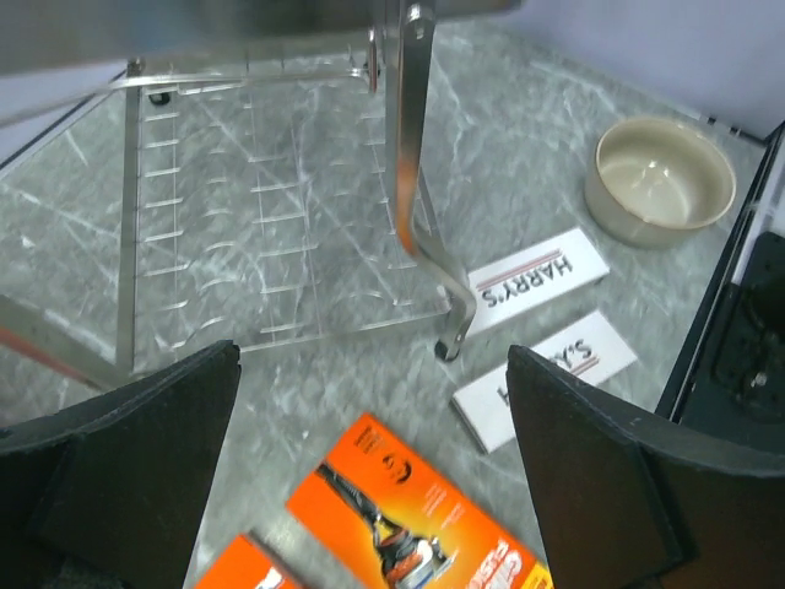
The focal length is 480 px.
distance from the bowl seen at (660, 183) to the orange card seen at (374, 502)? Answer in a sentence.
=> A string stretched from the bowl seen at (660, 183) to the orange card seen at (374, 502) would measure 18.4 inches.
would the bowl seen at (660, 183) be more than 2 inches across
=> Yep.
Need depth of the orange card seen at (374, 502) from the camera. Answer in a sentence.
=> The camera sees the orange card seen at (374, 502) at a depth of 15.0 inches.
